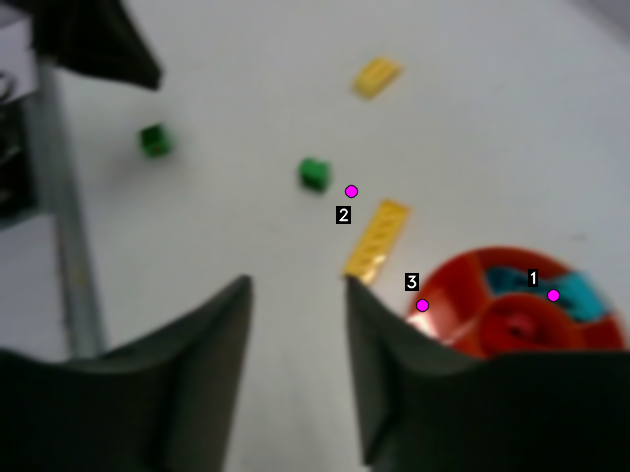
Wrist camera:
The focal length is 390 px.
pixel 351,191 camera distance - 17.1 inches.
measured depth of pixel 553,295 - 10.7 inches.
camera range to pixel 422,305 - 12.6 inches.
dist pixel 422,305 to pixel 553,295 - 3.7 inches.
